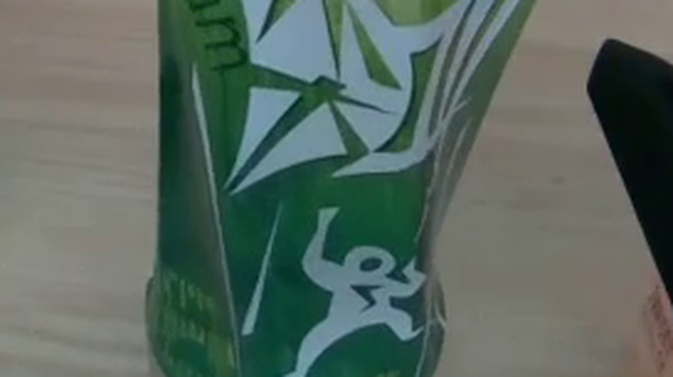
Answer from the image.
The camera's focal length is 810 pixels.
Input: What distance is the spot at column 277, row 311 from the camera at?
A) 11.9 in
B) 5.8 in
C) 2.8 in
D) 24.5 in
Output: B)
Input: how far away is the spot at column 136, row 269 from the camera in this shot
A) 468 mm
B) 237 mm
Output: B)
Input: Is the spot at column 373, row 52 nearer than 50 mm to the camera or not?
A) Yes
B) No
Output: B)
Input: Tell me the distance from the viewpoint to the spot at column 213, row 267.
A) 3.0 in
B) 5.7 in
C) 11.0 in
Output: B)
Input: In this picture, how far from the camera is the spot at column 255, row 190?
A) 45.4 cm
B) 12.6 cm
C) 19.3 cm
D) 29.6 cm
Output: B)
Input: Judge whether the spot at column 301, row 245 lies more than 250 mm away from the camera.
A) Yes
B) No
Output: B)
